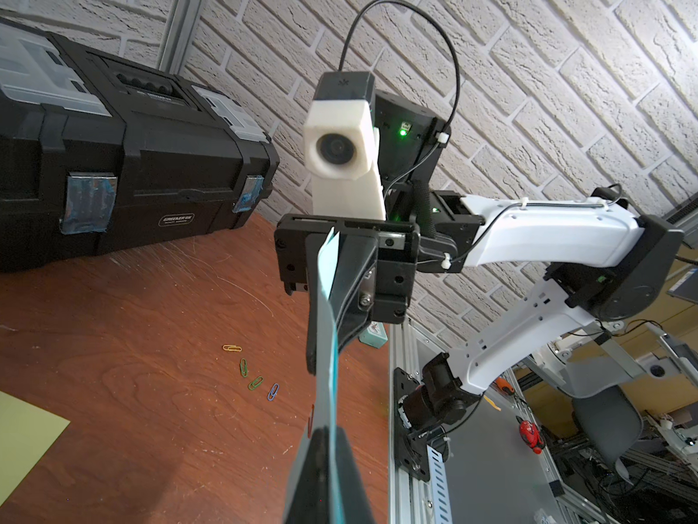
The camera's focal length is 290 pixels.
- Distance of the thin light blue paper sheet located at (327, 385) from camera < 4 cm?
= No
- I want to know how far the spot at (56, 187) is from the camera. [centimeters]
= 26.6
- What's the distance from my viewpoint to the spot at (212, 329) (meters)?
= 0.415
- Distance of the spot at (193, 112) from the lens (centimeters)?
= 42.0
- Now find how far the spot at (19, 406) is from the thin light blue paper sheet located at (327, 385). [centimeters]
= 34.1
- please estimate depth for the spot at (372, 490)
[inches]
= 16.3
